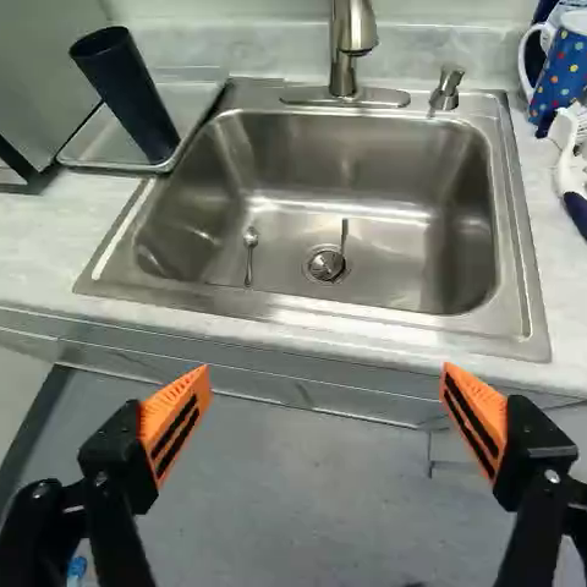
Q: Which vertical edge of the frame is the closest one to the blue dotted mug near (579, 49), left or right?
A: right
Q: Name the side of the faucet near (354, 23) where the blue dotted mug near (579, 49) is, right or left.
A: right
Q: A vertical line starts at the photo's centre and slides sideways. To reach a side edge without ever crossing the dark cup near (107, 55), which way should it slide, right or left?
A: right
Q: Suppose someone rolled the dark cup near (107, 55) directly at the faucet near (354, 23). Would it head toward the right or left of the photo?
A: right
